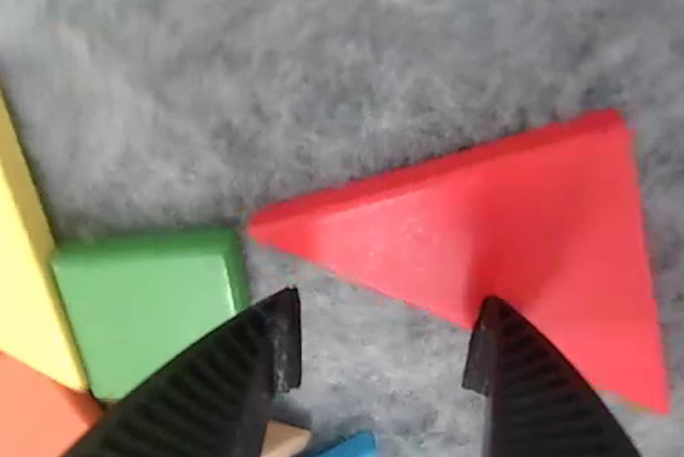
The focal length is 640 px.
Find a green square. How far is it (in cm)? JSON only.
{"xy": [144, 299], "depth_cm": 12.5}
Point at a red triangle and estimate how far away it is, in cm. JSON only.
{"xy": [506, 235], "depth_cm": 11.6}
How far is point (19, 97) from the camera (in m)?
0.116
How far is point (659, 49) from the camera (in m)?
0.104
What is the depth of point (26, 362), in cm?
13.5
